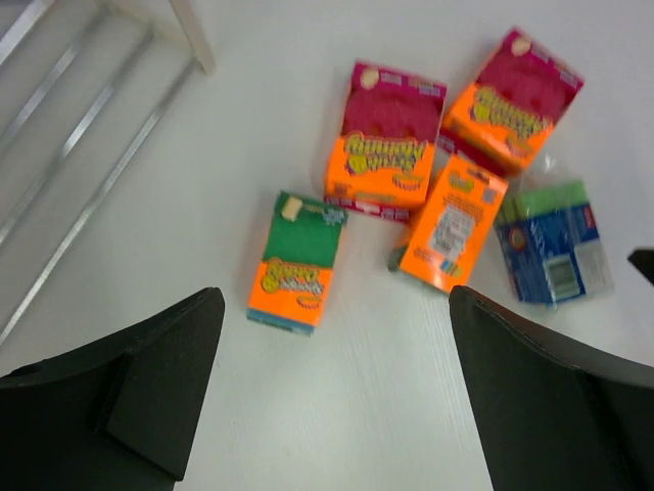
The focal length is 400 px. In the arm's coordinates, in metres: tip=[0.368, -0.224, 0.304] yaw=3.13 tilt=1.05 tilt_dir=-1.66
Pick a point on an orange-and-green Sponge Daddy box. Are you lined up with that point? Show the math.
Orange-and-green Sponge Daddy box: at (293, 273)
Where the gripper would land if it went straight down: (304, 307)
Gap right in the image ≈ -0.011 m
Gap up in the image ≈ 0.033 m
Image right, in the arm's axes = (cos(yaw), sin(yaw)) = (cos(3.13), sin(3.13)) = (-1.000, 0.012)
Image up, in the arm's axes = (-sin(yaw), cos(yaw)) = (-0.012, -1.000)
Move = gap right * image right + gap up * image up = -0.011 * (-1.000, 0.012) + 0.033 * (-0.012, -1.000) = (0.011, -0.033) m
Goal = tip + move = (0.368, -0.224) + (0.011, -0.033) = (0.379, -0.257) m
Length of the move = sqrt(0.011^2 + (-0.033)^2) = 0.035 m
Lined up (within 0.02 m)? 0.035 >= 0.02, so no
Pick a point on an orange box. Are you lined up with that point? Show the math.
Orange box: at (380, 166)
Where the gripper would land if it went straight down: (304, 307)
Gap right in the image ≈ 0.075 m
Gap up in the image ≈ 0.144 m
Image right, in the arm's axes = (cos(yaw), sin(yaw)) = (cos(3.13), sin(3.13)) = (-1.000, 0.012)
Image up, in the arm's axes = (-sin(yaw), cos(yaw)) = (-0.012, -1.000)
Move = gap right * image right + gap up * image up = 0.075 * (-1.000, 0.012) + 0.144 * (-0.012, -1.000) = (-0.077, -0.143) m
Goal = tip + move = (0.368, -0.224) + (-0.077, -0.143) = (0.291, -0.367) m
Length of the move = sqrt((-0.077)^2 + (-0.143)^2) = 0.162 m
Lined up (within 0.02 m)? 0.162 >= 0.02, so no
